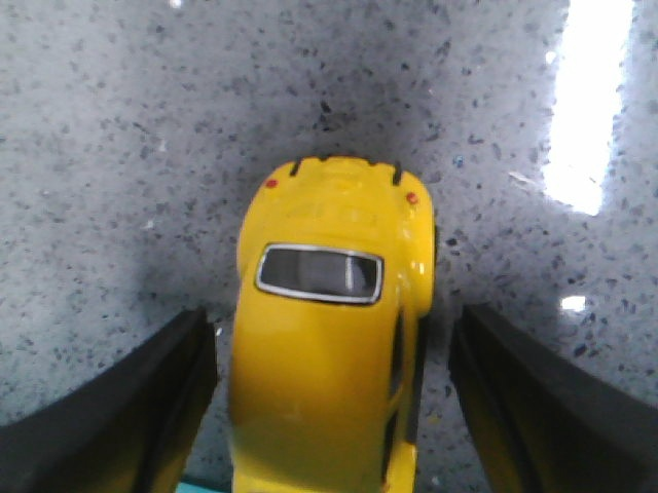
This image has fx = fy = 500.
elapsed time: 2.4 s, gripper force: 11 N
**Question:** depth from camera for the yellow beetle @ x=329, y=339
(in m)
**Answer:** Approximately 0.096 m

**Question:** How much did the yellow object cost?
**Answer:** I can't tell its price from the photo.

**Question:** I need to know if the point at x=109, y=265 is closer than 0.2 m to the camera. Write 1 for yes and 0 for no.
**Answer:** 1

**Question:** What distance is the point at x=120, y=444 from the camera at? (in m)
**Answer:** Approximately 0.075 m

**Question:** What distance is the point at x=5, y=434 from the camera at? (in m)
**Answer:** Approximately 0.067 m

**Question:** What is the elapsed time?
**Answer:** 2.4 s

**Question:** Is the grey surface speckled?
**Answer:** Yes, it is.

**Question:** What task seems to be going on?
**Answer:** Picking up a toy car

